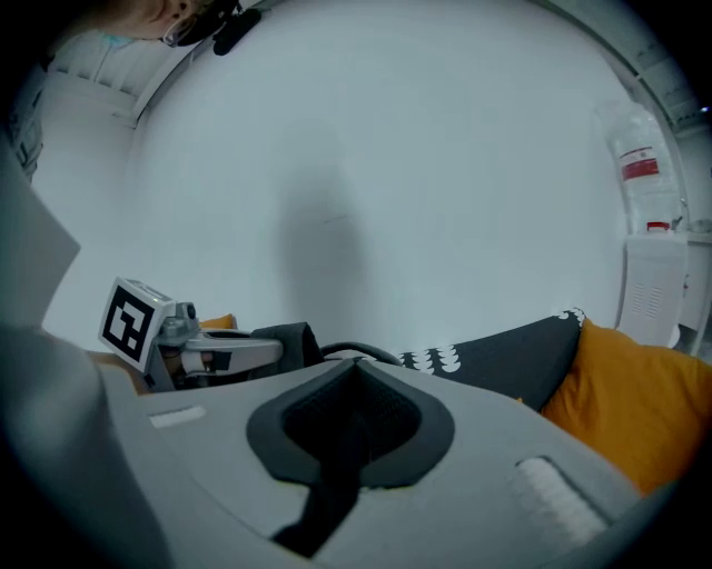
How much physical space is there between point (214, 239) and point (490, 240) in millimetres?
814

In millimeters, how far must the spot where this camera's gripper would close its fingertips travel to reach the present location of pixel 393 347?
343

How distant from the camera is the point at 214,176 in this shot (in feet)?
1.430

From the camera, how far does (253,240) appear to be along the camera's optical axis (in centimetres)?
43.7

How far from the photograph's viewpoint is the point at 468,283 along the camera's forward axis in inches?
14.08

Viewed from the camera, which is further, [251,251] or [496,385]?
[251,251]

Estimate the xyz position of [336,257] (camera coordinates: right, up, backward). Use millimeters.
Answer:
(-49, 61, -402)

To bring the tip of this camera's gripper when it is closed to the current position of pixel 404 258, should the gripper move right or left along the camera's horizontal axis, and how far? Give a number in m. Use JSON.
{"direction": "right", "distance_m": 0.116}

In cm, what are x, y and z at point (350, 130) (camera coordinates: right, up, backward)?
(-1.5, 39.1, -34.6)

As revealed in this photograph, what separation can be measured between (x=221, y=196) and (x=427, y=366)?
0.791m

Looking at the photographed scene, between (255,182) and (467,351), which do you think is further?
(255,182)

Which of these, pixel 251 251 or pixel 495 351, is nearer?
pixel 495 351

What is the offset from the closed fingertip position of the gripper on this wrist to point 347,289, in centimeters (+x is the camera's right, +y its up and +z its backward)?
(-1.5, 3.5, -30.4)

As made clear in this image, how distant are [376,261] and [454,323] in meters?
0.248

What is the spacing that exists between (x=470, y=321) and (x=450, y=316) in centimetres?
5.8

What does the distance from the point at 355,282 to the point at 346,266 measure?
0.150 ft

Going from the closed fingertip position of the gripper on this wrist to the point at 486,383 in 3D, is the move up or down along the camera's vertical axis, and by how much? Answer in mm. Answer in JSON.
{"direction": "down", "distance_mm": 181}

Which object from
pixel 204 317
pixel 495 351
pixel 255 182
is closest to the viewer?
pixel 495 351

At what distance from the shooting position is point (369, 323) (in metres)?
0.414

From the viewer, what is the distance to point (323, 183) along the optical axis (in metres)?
0.381

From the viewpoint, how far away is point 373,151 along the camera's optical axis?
1.139 feet

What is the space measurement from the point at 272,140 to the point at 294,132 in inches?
3.03

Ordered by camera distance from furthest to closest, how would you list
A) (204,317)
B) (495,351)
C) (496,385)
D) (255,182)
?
(204,317)
(255,182)
(495,351)
(496,385)

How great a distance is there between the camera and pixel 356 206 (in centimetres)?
37.6

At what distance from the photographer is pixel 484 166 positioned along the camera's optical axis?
30.3cm

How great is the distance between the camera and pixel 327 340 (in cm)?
44.1

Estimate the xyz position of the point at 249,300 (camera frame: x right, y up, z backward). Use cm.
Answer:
(-32.9, -5.6, -46.5)
